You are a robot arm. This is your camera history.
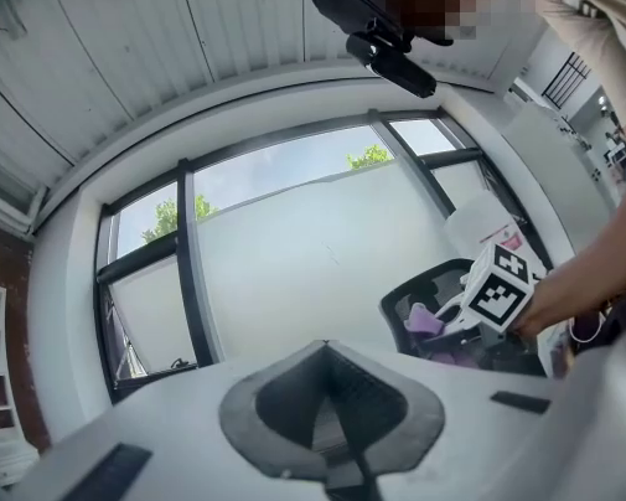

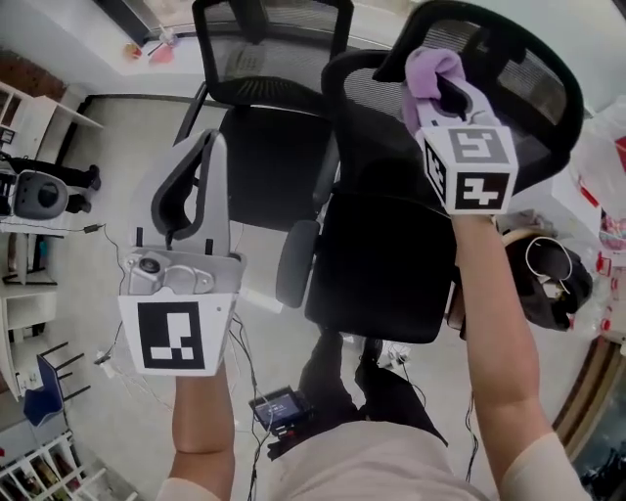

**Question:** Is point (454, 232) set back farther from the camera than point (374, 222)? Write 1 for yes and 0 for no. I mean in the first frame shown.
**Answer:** 0

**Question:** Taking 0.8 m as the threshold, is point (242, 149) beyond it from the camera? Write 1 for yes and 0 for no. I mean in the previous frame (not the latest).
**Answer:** 1

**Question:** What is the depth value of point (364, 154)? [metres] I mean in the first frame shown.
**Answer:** 1.33

